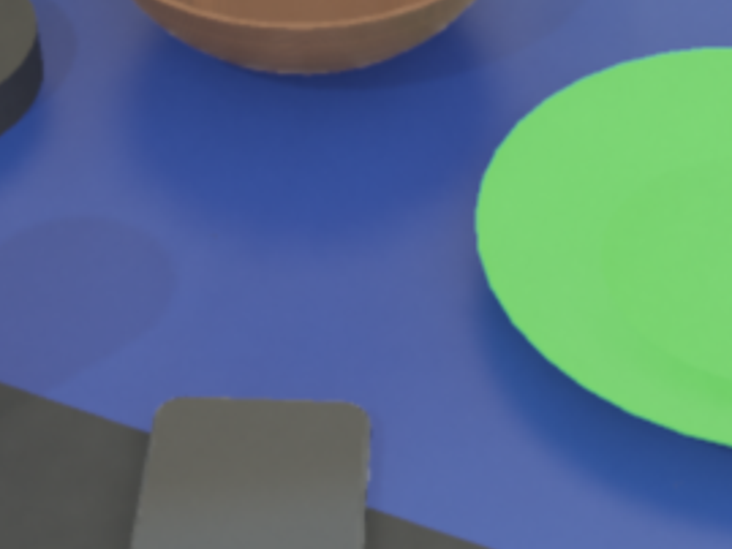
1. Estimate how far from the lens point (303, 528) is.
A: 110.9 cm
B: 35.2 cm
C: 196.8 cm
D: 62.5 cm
D
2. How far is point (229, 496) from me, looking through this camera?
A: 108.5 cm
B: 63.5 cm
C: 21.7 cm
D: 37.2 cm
B
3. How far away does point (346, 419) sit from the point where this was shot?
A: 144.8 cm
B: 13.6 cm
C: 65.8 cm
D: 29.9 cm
C
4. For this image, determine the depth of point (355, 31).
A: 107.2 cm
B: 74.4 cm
B
